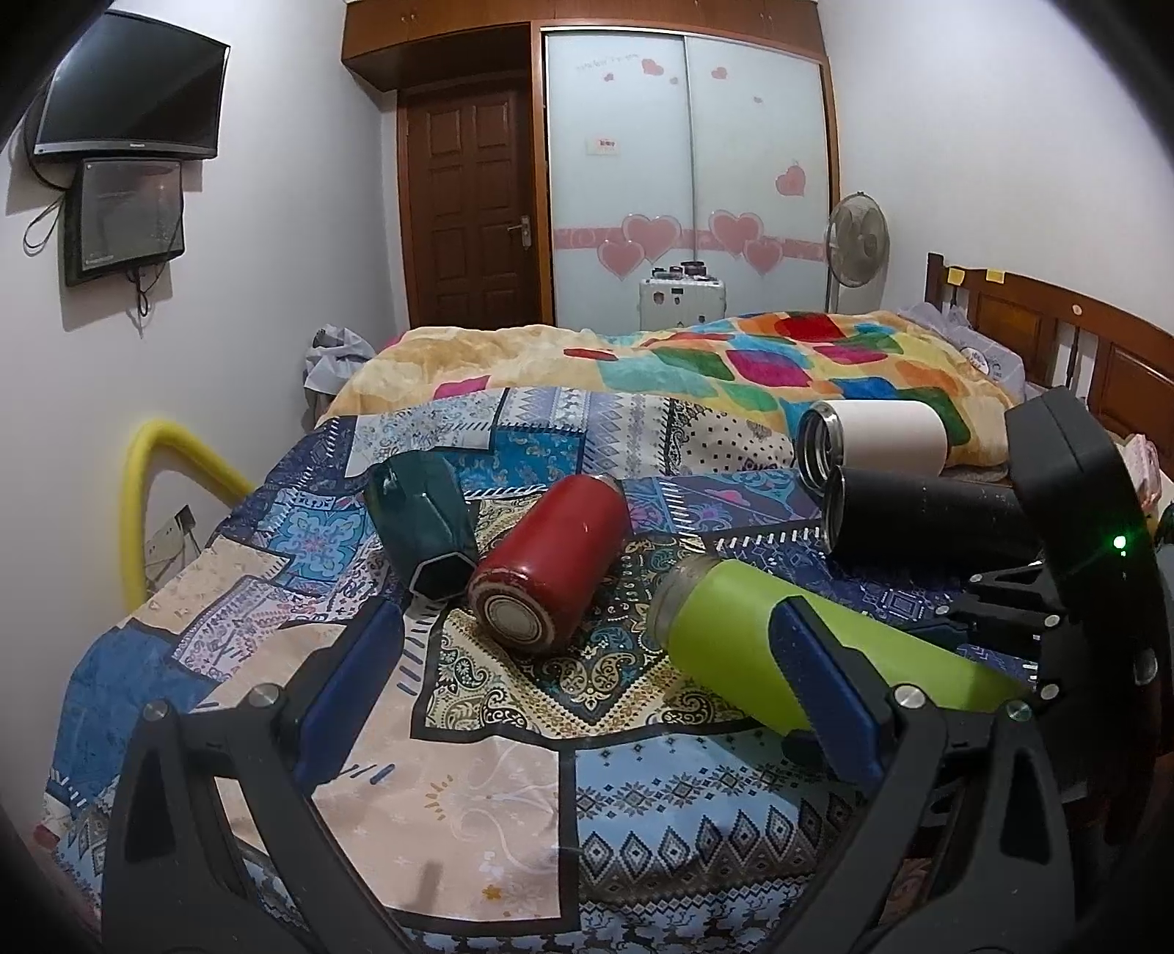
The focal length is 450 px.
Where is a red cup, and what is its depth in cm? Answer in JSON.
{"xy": [551, 580], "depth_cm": 20.9}
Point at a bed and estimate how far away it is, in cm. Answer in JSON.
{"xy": [470, 764], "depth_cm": 16.2}
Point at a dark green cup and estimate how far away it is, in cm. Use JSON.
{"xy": [423, 522], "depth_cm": 25.9}
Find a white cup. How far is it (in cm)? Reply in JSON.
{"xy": [874, 445], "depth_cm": 31.0}
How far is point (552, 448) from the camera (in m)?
0.561
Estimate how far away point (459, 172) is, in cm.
221.8
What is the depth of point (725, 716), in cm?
18.2
